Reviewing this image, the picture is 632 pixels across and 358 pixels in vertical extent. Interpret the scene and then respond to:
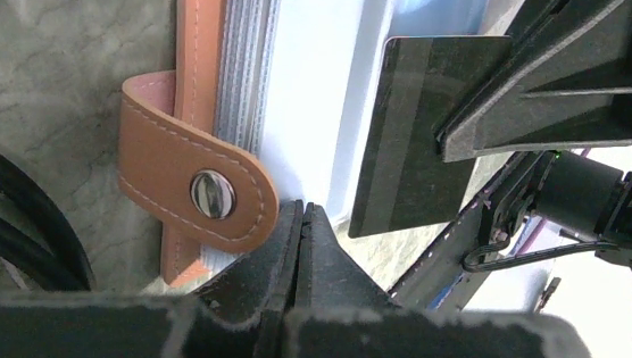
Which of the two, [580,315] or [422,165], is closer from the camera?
[422,165]

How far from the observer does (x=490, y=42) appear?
17.5cm

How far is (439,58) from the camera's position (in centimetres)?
17.0

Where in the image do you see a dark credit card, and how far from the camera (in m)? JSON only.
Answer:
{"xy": [422, 134], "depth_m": 0.185}

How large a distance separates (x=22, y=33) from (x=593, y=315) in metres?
1.18

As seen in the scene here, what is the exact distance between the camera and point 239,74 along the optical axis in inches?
4.70

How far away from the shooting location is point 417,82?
172 millimetres

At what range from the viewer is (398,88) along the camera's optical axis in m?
0.17

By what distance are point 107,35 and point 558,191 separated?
1.268 feet

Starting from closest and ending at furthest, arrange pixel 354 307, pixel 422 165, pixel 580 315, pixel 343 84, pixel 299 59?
pixel 354 307 < pixel 299 59 < pixel 343 84 < pixel 422 165 < pixel 580 315

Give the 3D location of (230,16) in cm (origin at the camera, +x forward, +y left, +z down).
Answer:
(11.3, 2.0, -3.8)

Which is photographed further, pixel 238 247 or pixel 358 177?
pixel 358 177

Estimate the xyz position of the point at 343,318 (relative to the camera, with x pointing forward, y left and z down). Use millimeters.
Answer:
(34, -2, 9)

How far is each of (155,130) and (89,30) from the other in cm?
2.5

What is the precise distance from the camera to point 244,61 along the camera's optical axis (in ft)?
0.38

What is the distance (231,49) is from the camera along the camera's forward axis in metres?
0.12

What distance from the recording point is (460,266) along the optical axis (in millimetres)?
375

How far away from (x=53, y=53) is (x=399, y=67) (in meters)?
0.11
